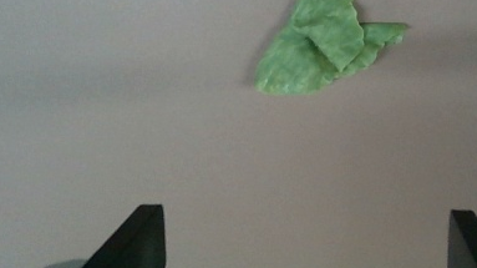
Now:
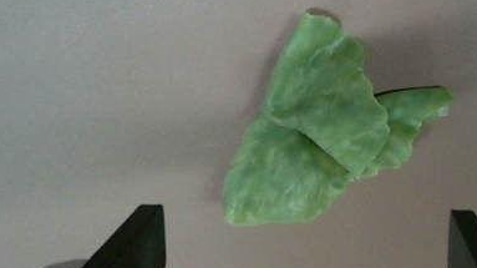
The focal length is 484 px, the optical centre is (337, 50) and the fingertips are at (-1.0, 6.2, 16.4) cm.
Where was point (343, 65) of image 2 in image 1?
[340, 0]
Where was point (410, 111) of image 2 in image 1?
[378, 35]
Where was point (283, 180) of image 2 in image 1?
[295, 67]
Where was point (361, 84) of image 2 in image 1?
[350, 12]
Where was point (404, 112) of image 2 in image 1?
[374, 36]
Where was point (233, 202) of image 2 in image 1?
[262, 78]
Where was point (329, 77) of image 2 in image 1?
[331, 6]
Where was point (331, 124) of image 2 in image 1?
[328, 35]
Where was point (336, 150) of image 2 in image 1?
[330, 51]
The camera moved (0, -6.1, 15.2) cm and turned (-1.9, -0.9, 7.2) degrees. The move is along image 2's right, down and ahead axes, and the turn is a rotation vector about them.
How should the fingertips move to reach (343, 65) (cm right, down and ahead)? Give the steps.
Same point in image 1: (340, 0)
Lens distortion: small
Without the rotation = (340, 0) rotated by (1.9, 0.9, -7.2) degrees = (340, -17)
Parallax in y = -17 - 65 = -82 px
Pixels from centre = -17 - 50 = -67 px
Depth = (focal length * move down - pixels from centre * move ahead) / parallax = (484 * (-6.1) - (-67) * 15.2) / (-82) = (-2952.4 - (-1018.4)) / (-82) = -1934 / (-82) = 23.6 cm
Right of the camera = (x - centre x) * depth / focal length = (343 - 337) * 23.6 / 484 = 0.3 cm
Down from the camera = (y - centre y) * depth / focal length = (65 - 50) * 23.6 / 484 = 0.7 cm
Offset = (right, down, depth) - fingertips = (0.3, 0.7, 23.6) - (-1.0, 6.2, 16.4) = (1.3, -5.5, 7.2) cm
Between the fingers? no
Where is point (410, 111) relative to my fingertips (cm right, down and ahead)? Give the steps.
Same point in image 1: (378, 35)
Lens distortion: small
Without the rotation = (378, 35) rotated by (1.9, 0.9, -7.2) degrees = (383, 13)
Parallax in y = 13 - 111 = -98 px
Pixels from centre = 13 - 50 = -37 px
Depth = (focal length * move down - pixels from centre * move ahead) / parallax = (484 * (-6.1) - (-37) * 15.2) / (-98) = (-2952.4 - (-562.4)) / (-98) = -2390 / (-98) = 24.4 cm
Right of the camera = (x - centre x) * depth / focal length = (410 - 337) * 24.4 / 484 = 3.7 cm
Down from the camera = (y - centre y) * depth / focal length = (111 - 50) * 24.4 / 484 = 3.1 cm
Offset = (right, down, depth) - fingertips = (3.7, 3.1, 24.4) - (-1.0, 6.2, 16.4) = (4.7, -3.1, 8.0) cm
Between the fingers? no
